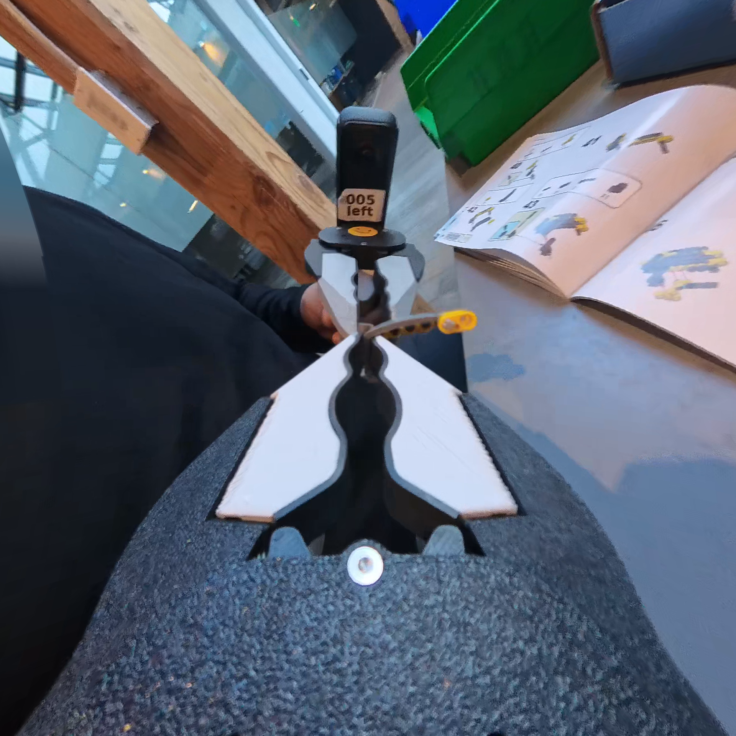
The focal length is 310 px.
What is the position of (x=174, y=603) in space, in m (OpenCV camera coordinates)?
(-0.031, 0.038, 0.050)

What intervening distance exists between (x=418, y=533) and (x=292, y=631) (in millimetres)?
37

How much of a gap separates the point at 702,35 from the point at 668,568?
1.006 feet

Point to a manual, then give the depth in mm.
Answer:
(597, 207), 186 mm

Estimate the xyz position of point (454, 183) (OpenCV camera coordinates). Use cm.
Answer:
(10.5, -22.6, 37.7)

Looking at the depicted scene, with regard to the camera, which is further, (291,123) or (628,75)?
(291,123)

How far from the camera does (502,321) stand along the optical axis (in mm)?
217

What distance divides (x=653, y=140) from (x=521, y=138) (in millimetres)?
178

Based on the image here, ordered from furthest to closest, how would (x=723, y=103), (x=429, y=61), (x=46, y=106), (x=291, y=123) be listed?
(x=291, y=123) > (x=46, y=106) > (x=429, y=61) > (x=723, y=103)

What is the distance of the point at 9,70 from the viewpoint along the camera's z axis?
2625mm

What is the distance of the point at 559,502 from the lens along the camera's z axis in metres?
0.066

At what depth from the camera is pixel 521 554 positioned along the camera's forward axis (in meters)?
0.057

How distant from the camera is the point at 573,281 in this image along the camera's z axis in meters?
0.187

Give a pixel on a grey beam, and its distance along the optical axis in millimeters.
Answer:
[402,328], 138 millimeters

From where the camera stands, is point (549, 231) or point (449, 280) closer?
point (549, 231)

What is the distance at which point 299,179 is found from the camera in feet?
2.647

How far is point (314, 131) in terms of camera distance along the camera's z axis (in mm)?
3962

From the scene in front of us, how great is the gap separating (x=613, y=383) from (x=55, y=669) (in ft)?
1.005

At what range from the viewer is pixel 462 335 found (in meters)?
0.252
